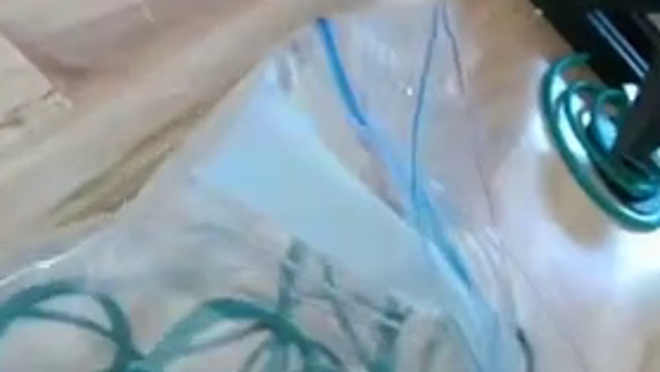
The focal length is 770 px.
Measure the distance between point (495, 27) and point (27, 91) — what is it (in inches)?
10.75

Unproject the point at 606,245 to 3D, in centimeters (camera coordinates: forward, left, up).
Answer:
(40.1, -14.9, -3.2)

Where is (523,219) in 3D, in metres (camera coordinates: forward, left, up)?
(0.374, -0.096, -0.017)

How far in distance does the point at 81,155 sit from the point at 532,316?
0.202 metres

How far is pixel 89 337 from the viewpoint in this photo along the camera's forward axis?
23.5cm

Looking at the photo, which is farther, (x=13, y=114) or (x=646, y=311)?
(x=646, y=311)

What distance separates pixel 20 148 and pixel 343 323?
0.124m

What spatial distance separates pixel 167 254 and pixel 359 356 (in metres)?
0.078

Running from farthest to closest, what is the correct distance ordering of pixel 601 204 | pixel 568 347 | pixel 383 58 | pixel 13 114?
pixel 601 204 → pixel 383 58 → pixel 568 347 → pixel 13 114

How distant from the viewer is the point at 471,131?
389 millimetres

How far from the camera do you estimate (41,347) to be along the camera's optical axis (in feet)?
0.743

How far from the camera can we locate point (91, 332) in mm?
236

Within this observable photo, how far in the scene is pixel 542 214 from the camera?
38.4 cm

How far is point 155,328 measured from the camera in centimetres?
24.7

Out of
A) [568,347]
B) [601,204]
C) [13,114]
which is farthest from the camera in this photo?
[601,204]

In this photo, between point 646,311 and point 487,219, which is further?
point 646,311

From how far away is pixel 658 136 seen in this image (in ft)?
0.450

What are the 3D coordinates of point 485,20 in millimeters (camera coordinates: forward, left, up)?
(450, -90, 94)

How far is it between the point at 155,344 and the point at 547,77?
11.80 inches

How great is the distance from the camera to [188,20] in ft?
1.069

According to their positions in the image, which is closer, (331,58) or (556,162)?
(331,58)

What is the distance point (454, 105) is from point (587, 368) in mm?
146

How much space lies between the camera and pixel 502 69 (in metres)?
0.432
